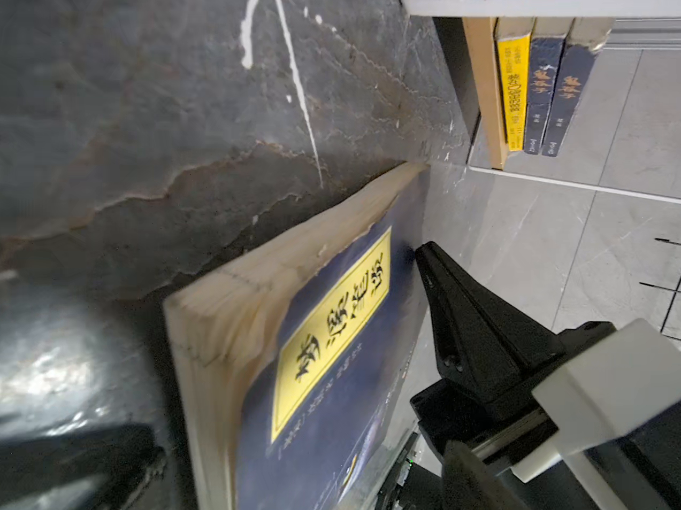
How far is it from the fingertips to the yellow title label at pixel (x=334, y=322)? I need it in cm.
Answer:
3.9 centimeters
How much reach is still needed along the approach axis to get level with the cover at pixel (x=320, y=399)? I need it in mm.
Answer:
25 millimeters
